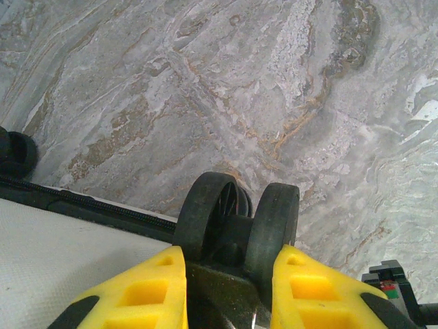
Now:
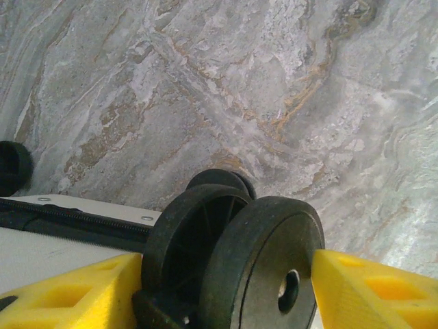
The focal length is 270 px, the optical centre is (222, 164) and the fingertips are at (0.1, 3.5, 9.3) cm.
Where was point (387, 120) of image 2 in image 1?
[370, 150]
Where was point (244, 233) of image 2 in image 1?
[278, 206]
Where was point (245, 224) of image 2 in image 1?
[275, 200]
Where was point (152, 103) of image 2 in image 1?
[162, 113]
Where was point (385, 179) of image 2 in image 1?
[366, 202]
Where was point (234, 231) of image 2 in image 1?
[268, 205]
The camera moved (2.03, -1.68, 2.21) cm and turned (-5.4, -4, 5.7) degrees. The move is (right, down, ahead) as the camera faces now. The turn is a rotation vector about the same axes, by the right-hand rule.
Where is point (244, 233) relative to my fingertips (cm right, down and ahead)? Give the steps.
In image 1: (278, 206)
Lens distortion: small
Without the rotation = (278, 206) rotated by (5.4, 4, -5.7) degrees = (300, 174)
Shift in y = 174 - 233 = -59 px
Pixels from centre = 174 - 164 = 10 px
Depth = (focal length × move down - pixels from centre × move ahead) / shift = (270 × (-1.68) - 10 × 2.21) / (-59) = (-453.6 - 22.1) / (-59) = -475.7 / (-59) = 8.1 cm
Right of the camera = (x - centre x) × depth / focal length = (244 - 222) × 8.1 / 270 = 0.7 cm
Down from the camera = (y - centre y) × depth / focal length = (233 - 164) × 8.1 / 270 = 2.1 cm
From the fingertips = (right, down, depth) - fingertips = (0.7, 2.1, 8.1) - (0.1, 3.5, 9.3) = (0.6, -1.4, -1.2) cm
If I closed now, would that point be between the fingertips? no
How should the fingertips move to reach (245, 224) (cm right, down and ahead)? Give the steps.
In image 1: (275, 200)
Lens distortion: small
Without the rotation = (275, 200) rotated by (5.4, 4, -5.7) degrees = (297, 168)
Shift in y = 168 - 224 = -56 px
Pixels from centre = 168 - 164 = 4 px
Depth = (focal length × move down - pixels from centre × move ahead) / shift = (270 × (-1.68) - 4 × 2.21) / (-56) = (-453.6 - 8.84) / (-56) = -462.44 / (-56) = 8.3 cm
Right of the camera = (x - centre x) × depth / focal length = (245 - 222) × 8.3 / 270 = 0.7 cm
Down from the camera = (y - centre y) × depth / focal length = (224 - 164) × 8.3 / 270 = 1.8 cm
From the fingertips = (right, down, depth) - fingertips = (0.7, 1.8, 8.3) - (0.1, 3.5, 9.3) = (0.6, -1.7, -1.0) cm
If I closed now, would that point be between the fingertips? no
